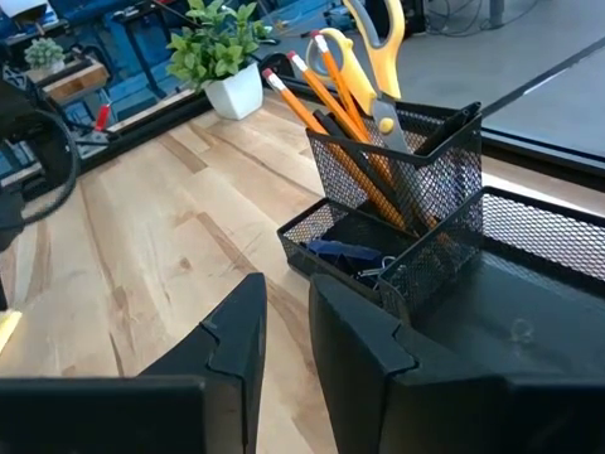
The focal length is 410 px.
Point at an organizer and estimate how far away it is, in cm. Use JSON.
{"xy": [437, 177], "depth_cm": 24.2}
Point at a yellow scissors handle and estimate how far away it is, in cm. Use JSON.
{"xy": [381, 51], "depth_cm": 28.0}
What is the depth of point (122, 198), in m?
0.543
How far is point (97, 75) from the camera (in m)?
1.525
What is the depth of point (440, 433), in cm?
4.8
